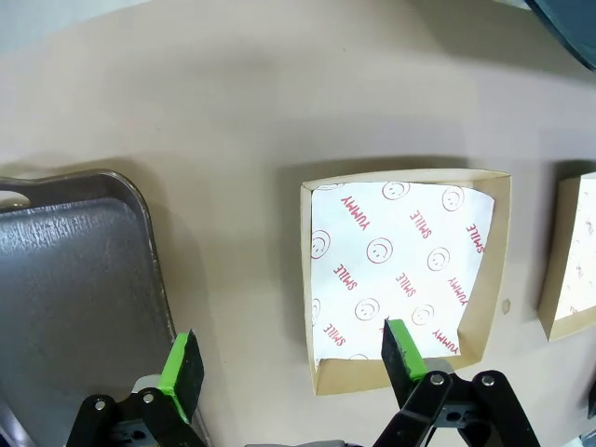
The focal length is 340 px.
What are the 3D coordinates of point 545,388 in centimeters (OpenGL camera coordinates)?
(28.9, -18.8, -28.3)

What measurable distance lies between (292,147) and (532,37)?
8.19 inches

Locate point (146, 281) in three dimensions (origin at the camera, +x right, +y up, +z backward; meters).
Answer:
(-0.100, -0.036, -0.206)

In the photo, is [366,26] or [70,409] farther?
[70,409]

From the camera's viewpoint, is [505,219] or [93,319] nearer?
[505,219]

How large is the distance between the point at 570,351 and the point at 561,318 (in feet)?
0.288

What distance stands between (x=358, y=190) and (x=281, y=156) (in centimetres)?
5.1

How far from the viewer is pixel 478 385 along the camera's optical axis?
0.281 ft

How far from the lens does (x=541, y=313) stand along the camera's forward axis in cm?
24.0

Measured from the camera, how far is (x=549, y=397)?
0.291 metres

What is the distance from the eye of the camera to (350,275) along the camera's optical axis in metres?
0.219

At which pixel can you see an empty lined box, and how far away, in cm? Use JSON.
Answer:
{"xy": [399, 271], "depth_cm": 22.1}

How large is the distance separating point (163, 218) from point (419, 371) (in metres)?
0.169

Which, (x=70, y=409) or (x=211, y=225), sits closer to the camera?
(x=211, y=225)

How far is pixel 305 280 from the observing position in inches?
7.42

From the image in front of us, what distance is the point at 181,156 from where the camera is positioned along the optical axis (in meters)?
0.191

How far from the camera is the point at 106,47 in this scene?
0.551 ft

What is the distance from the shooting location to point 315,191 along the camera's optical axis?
7.87 inches
